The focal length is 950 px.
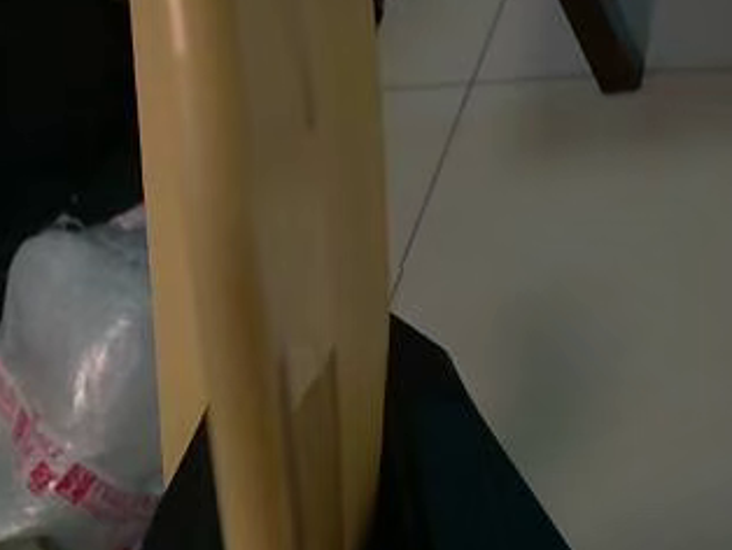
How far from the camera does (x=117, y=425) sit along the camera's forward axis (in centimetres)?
83.0

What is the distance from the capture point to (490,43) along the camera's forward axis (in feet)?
3.549

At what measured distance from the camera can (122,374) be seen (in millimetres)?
833

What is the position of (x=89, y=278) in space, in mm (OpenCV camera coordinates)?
(-259, 3, 862)

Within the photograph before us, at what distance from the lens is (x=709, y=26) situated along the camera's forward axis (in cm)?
95.5

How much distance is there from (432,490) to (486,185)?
91.8 cm

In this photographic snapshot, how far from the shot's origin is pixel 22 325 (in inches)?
35.37

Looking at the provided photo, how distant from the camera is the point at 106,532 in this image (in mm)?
837

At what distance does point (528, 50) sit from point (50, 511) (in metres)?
0.683

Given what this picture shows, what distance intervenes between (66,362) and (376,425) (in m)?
0.816

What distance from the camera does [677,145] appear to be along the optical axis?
91.1cm

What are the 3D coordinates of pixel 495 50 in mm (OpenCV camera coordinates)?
(141, -252, 1076)

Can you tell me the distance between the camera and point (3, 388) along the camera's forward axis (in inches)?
36.77

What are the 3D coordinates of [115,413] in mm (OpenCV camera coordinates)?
(-224, 124, 829)

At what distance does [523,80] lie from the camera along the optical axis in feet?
3.381
